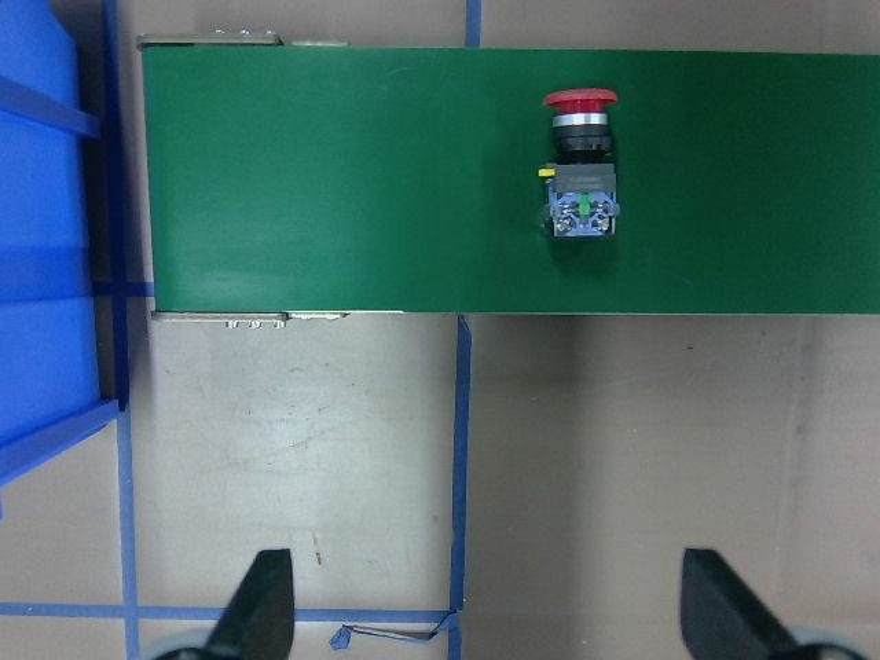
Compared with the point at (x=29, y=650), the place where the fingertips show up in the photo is higher.
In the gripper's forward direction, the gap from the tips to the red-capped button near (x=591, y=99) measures 0.21 m.
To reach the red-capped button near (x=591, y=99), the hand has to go right.
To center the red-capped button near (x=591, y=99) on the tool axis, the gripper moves 0.07 m to the right and 0.16 m up.
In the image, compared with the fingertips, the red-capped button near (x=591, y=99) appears higher.
